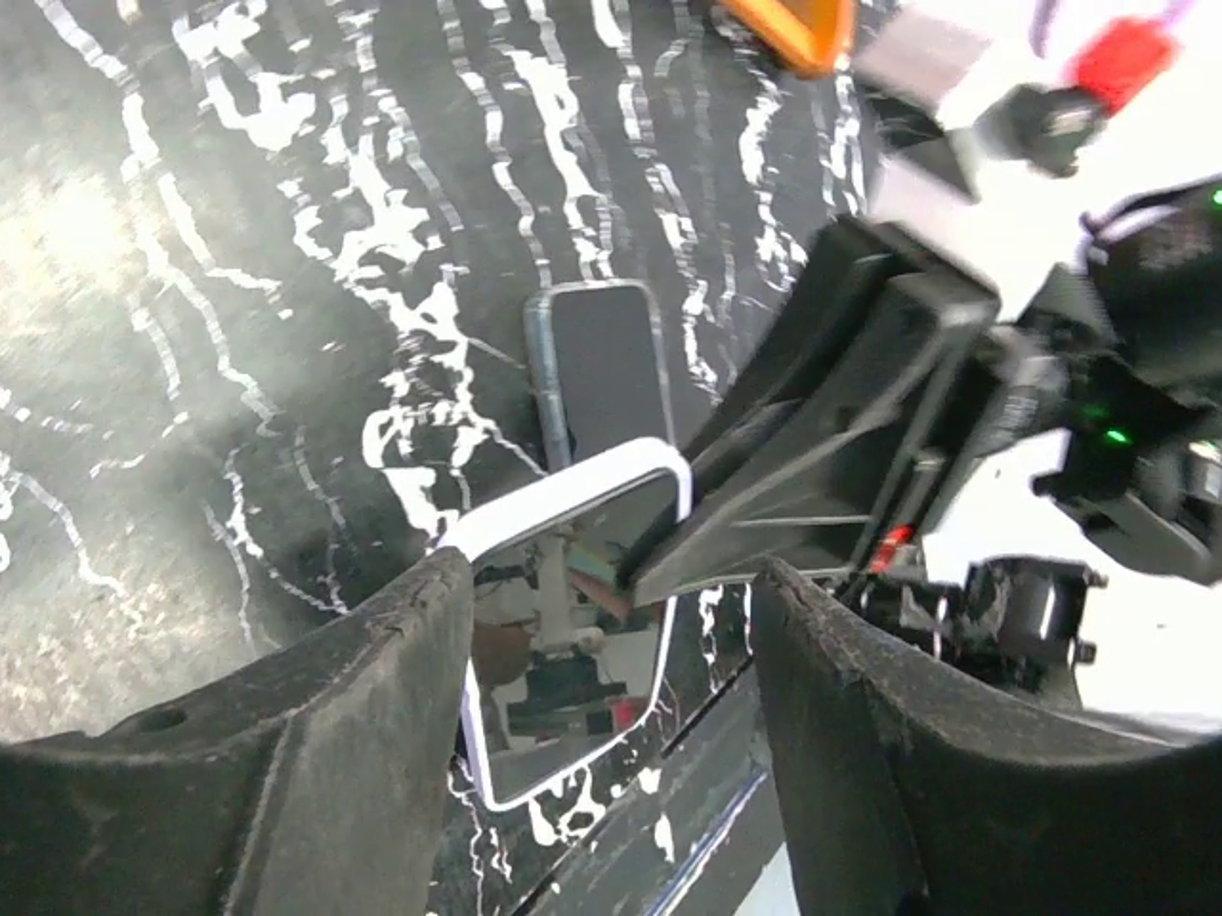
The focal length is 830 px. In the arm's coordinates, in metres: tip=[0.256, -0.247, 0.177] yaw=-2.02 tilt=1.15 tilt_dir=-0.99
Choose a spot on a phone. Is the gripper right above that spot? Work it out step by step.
Phone: at (571, 649)
Going straight down, the gripper lands at: (224, 529)
Gap right in the picture ≈ 0.062 m
Gap up in the picture ≈ -0.034 m
Picture right, in the arm's axes = (cos(yaw), sin(yaw)) = (cos(-2.02), sin(-2.02)) = (-0.434, -0.901)
Picture up, in the arm's axes = (-sin(yaw), cos(yaw)) = (0.901, -0.434)
Move = gap right * picture right + gap up * picture up = 0.062 * (-0.434, -0.901) + (-0.034) * (0.901, -0.434) = (-0.058, -0.041) m
Goal = tip + move = (0.256, -0.247) + (-0.058, -0.041) = (0.198, -0.288) m
Distance to move = sqrt((-0.058)^2 + (-0.041)^2) = 0.071 m
Lined up (within 0.02 m)? 0.071 >= 0.02, so no
